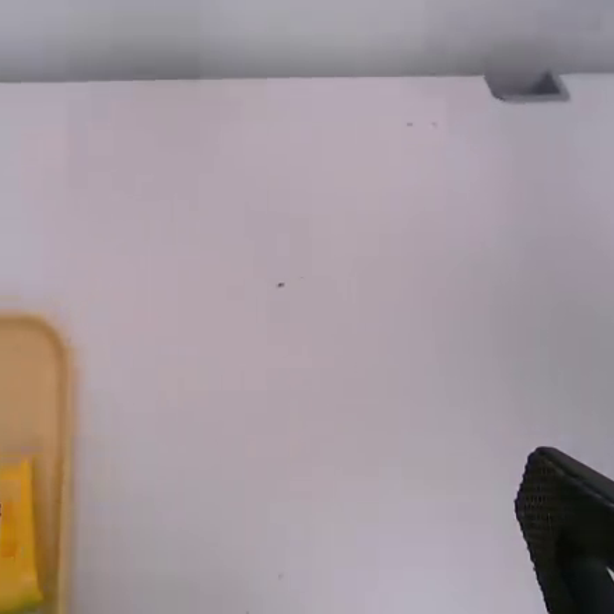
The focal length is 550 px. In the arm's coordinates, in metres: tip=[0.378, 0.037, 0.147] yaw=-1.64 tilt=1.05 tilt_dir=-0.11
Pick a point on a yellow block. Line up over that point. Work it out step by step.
Yellow block: at (11, 546)
Where the gripper would land: (234, 582)
Gap right in the image ≈ -0.094 m
Gap up in the image ≈ 0.011 m
Image right, in the arm's axes = (cos(yaw), sin(yaw)) = (cos(-1.64), sin(-1.64)) = (-0.069, -0.998)
Image up, in the arm's axes = (-sin(yaw), cos(yaw)) = (0.998, -0.069)
Move = gap right * image right + gap up * image up = -0.094 * (-0.069, -0.998) + 0.011 * (0.998, -0.069) = (0.017, 0.093) m
Target = tip + move = (0.378, 0.037) + (0.017, 0.093) = (0.395, 0.130) m
Length of the move = sqrt(0.017^2 + 0.093^2) = 0.095 m
Lined up to begin with (within 0.02 m)? 0.095 >= 0.02, so no
